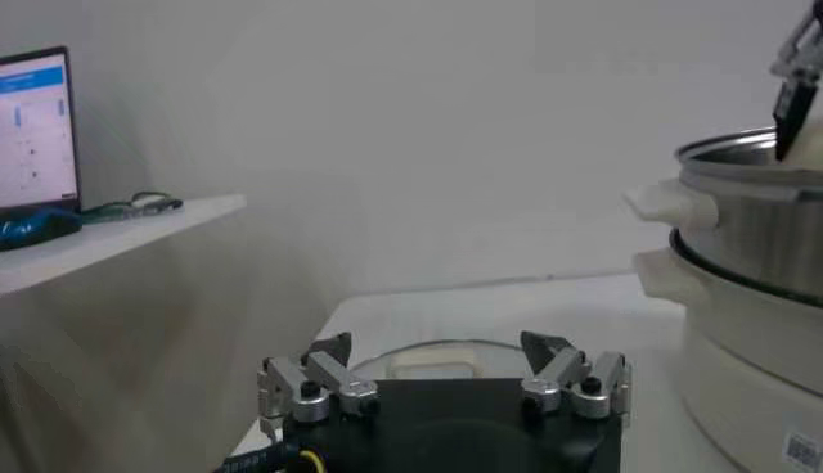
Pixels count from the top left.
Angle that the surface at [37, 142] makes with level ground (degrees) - 72 degrees
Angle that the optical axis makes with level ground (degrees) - 15 degrees
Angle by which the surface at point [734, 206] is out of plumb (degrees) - 3 degrees
